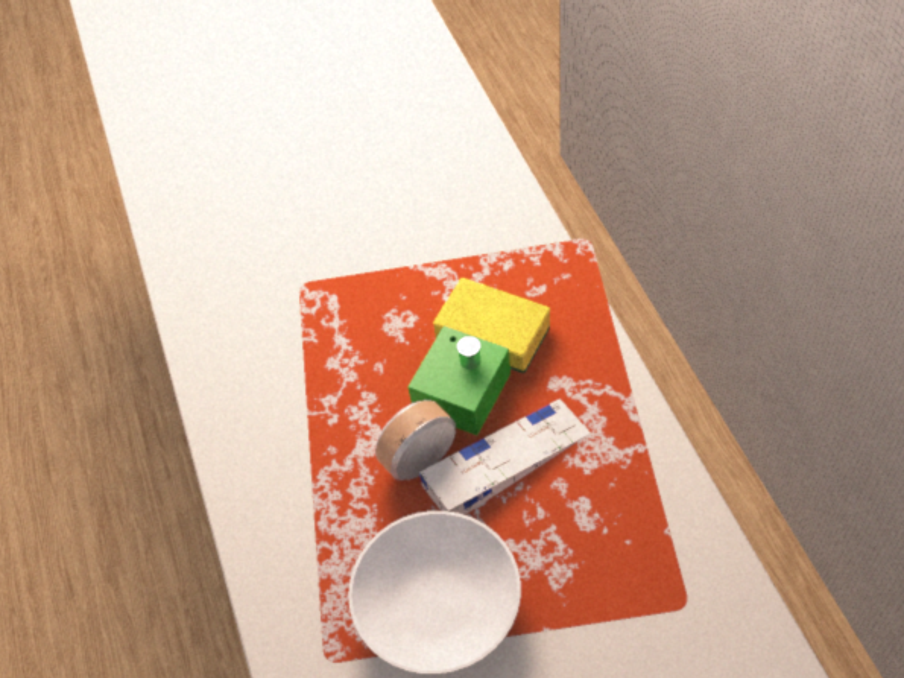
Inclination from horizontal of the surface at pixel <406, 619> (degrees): 3 degrees
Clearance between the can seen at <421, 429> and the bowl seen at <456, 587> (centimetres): 5 cm
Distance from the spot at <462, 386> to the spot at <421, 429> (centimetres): 9 cm
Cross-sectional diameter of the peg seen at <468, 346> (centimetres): 2 cm
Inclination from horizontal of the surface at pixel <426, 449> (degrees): 90 degrees
